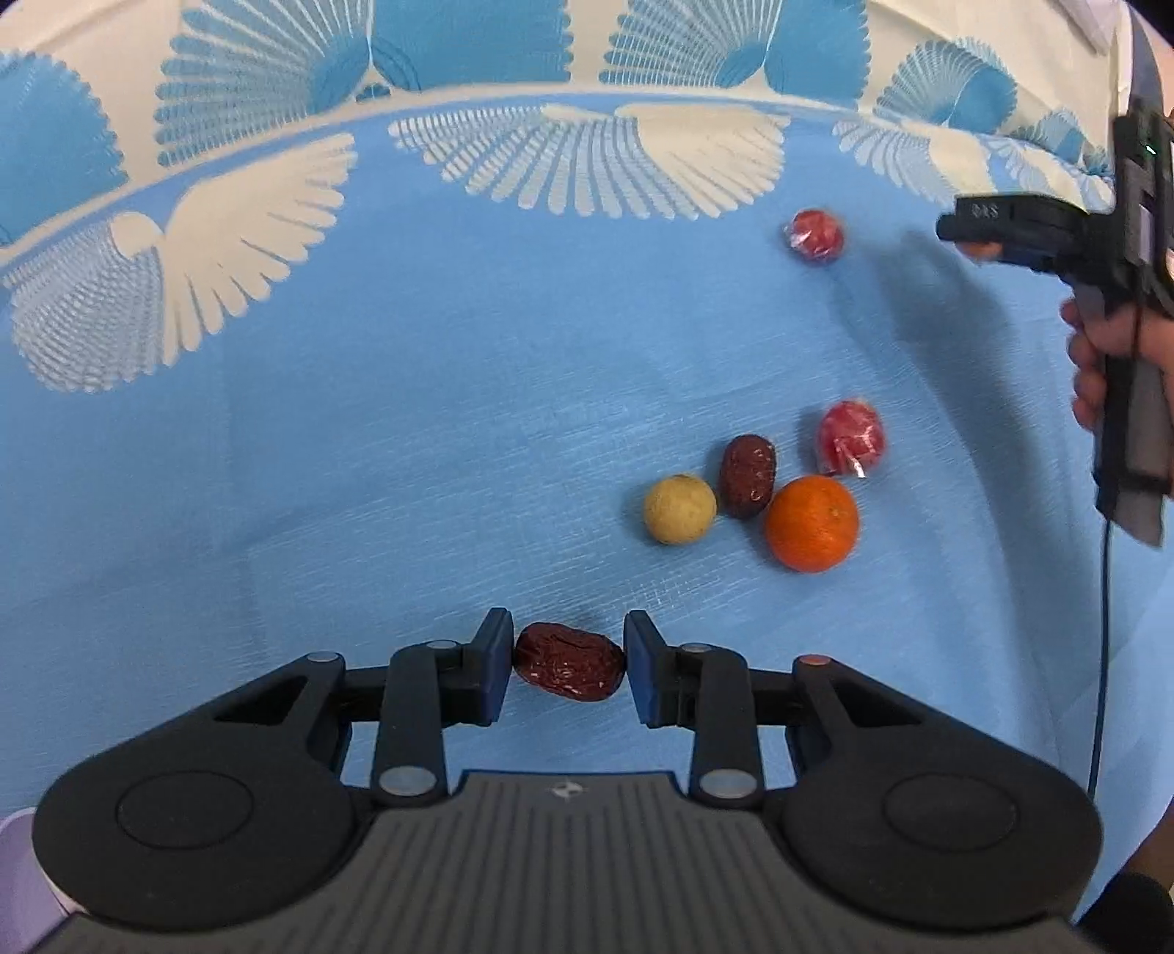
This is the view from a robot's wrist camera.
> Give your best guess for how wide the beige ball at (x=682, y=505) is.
Roughly 2.6 cm
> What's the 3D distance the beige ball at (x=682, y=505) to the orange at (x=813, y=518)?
Roughly 4.9 cm
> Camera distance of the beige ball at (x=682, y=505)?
Roughly 18.6 cm
